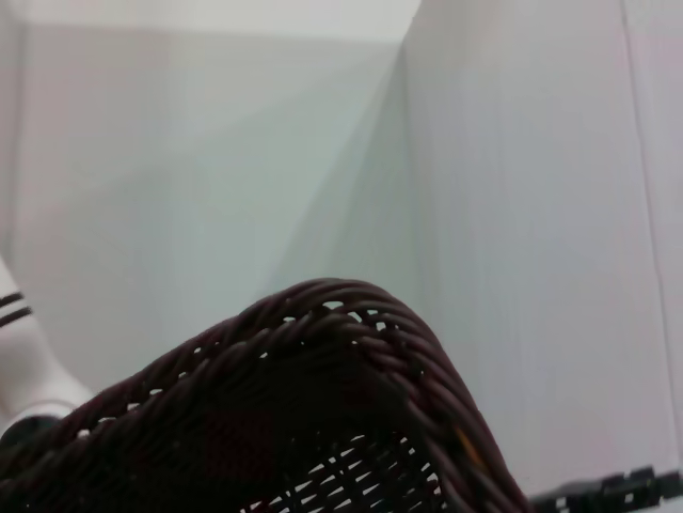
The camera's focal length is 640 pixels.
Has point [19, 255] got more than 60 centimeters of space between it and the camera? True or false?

True

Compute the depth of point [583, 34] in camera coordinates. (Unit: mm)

Approx. 823 millimeters

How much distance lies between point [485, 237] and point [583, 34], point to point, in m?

Approx. 0.37 meters

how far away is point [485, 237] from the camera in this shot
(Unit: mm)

Approx. 1092 millimeters

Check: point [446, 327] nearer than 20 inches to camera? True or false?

False

